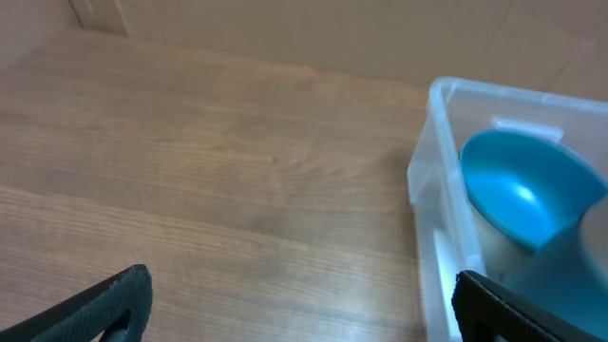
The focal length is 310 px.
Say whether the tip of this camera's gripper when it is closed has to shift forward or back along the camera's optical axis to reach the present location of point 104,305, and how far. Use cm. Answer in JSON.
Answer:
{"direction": "back", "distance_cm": 2.2}

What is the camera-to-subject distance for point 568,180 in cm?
36.2

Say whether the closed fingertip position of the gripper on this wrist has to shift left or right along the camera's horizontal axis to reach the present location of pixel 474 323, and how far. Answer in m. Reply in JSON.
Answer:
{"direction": "right", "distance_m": 0.048}

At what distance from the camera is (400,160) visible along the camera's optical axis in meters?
0.464

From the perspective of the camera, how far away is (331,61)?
1.945 feet

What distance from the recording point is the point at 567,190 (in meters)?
0.363

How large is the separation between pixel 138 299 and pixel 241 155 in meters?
0.361

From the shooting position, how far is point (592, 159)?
398 mm

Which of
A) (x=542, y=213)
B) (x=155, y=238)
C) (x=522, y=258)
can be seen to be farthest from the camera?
(x=542, y=213)

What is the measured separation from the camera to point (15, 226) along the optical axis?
342mm

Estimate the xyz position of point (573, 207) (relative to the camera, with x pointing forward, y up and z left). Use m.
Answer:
(0.355, -0.041, -0.312)

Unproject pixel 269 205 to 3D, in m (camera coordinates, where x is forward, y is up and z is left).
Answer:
(0.392, -0.042, 0.046)

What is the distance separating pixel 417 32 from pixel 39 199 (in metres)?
0.601

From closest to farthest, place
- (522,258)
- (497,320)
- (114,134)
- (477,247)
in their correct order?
(497,320) → (477,247) → (522,258) → (114,134)

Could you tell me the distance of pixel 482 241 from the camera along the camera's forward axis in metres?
0.309

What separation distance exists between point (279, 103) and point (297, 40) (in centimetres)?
13.7

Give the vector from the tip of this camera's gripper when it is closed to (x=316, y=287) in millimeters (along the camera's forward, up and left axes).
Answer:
(237, -91, -13)

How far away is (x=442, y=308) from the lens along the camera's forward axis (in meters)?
0.324

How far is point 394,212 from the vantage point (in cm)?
40.4

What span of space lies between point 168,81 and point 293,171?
288 mm

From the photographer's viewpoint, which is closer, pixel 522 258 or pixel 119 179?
pixel 522 258

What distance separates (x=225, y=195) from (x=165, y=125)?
16.2cm

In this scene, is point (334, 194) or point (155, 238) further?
point (334, 194)

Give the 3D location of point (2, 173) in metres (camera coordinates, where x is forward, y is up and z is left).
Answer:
(0.383, -0.002, 0.380)

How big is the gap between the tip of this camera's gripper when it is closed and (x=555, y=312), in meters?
0.227

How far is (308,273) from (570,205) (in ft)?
1.040

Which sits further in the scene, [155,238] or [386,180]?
[386,180]
